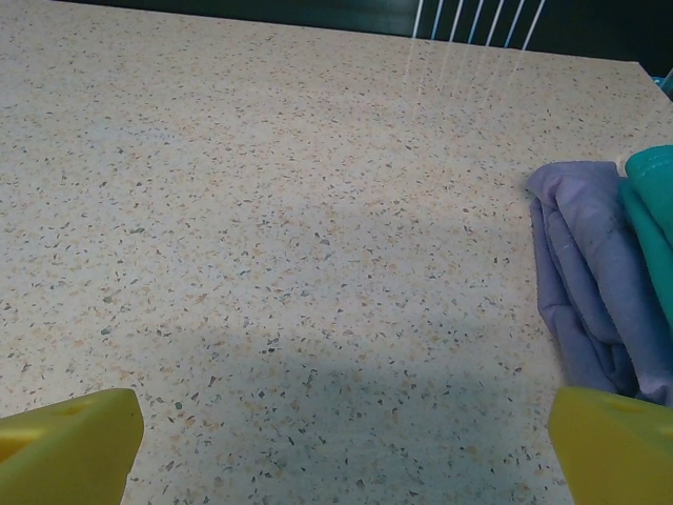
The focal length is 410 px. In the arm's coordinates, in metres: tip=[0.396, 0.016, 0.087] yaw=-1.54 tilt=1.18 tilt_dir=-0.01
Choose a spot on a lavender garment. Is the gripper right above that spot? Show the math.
Lavender garment: pixel (589, 278)
Where the gripper would land: (325, 487)
Offset right in the picture ~ 0.119 m
Offset up in the picture ~ 0.080 m
Picture right, in the arm's axes = (cos(yaw), sin(yaw)) = (cos(-1.54), sin(-1.54)) = (0.031, -1.000)
Picture up, in the arm's axes = (-sin(yaw), cos(yaw)) = (1.000, 0.031)
Move = offset right * picture right + offset up * picture up = 0.119 * (0.031, -1.000) + 0.080 * (1.000, 0.031) = (0.084, -0.117) m
Target = tip + move = (0.396, 0.016) + (0.084, -0.117) = (0.480, -0.101) m
Length of the move = sqrt(0.084**2 + (-0.117)**2) = 0.144 m
Lined up (within 0.02 m)? 0.144 >= 0.02, so no
